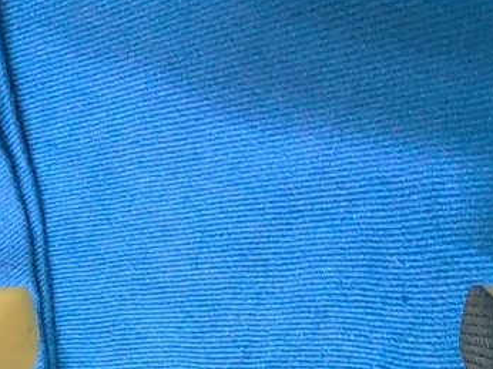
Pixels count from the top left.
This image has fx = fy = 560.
Question: how much do we translate the arm in the plane at right angles to the fingers to target the blue cloth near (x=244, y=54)
Answer: left 0.002 meters, then up 0.029 meters

Question: From the tips of the fingers, how far forward along the approach axis is the blue cloth?
Answer: around 0.045 meters

